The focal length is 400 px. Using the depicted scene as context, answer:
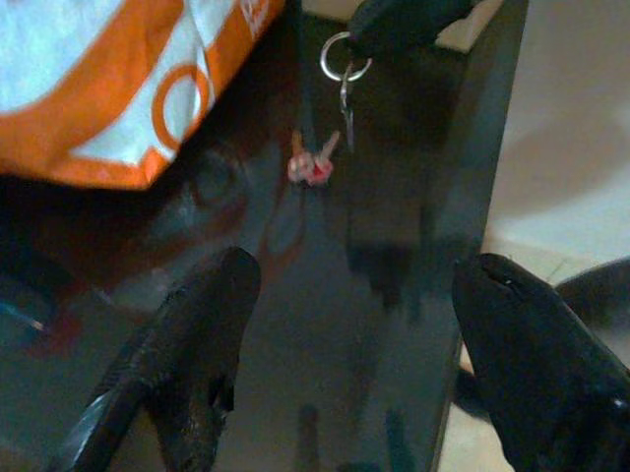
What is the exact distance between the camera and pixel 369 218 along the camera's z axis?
0.835 ft

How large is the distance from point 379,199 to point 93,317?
0.187 metres

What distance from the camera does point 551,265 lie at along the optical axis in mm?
893

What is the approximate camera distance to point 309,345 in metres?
0.215

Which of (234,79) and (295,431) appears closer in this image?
(295,431)

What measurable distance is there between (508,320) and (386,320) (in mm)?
146

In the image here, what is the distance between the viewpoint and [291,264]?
9.40 inches

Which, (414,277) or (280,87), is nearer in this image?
(414,277)

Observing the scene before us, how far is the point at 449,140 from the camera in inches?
11.35

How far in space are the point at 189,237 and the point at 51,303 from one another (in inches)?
3.41

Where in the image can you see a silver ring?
(341, 61)

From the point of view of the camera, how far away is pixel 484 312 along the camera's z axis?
0.279 feet

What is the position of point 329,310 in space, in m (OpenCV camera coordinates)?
(0.007, 0.042, 0.224)

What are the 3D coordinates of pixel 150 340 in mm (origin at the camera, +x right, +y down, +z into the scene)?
(-27, 17, 64)

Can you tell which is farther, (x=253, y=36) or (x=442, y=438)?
(x=253, y=36)

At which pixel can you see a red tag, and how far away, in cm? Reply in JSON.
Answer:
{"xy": [312, 167], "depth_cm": 27.6}

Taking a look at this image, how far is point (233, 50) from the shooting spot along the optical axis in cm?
30.3

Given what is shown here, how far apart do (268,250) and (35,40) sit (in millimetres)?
154

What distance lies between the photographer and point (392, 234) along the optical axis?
0.813ft
